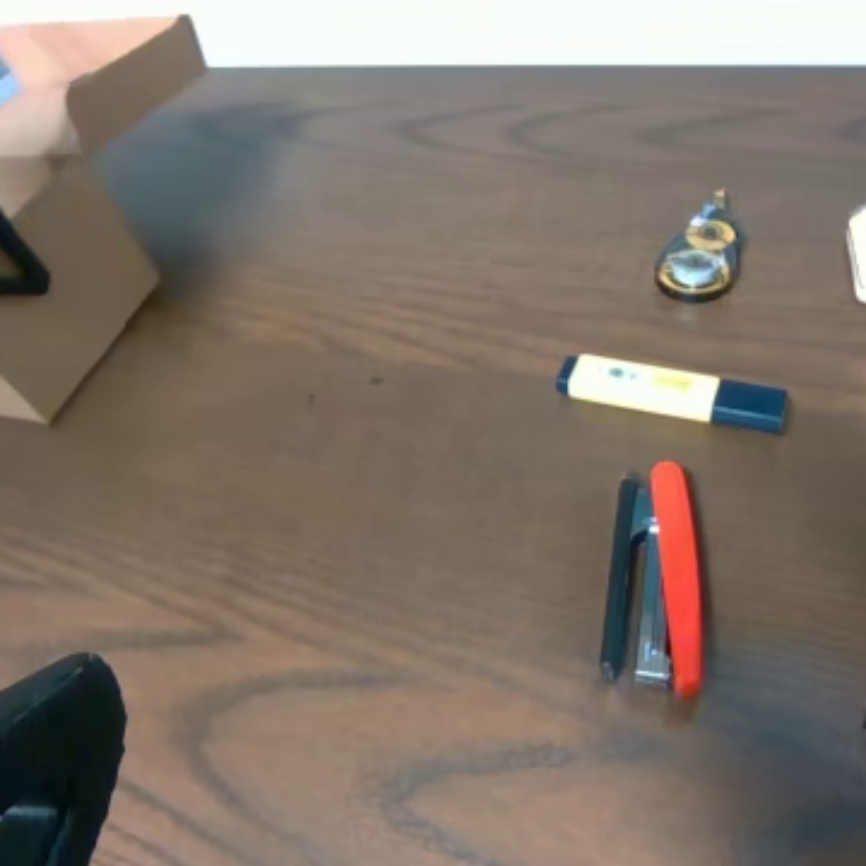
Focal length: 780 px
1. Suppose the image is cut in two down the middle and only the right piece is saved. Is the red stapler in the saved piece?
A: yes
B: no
A
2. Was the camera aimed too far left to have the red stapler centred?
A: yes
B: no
A
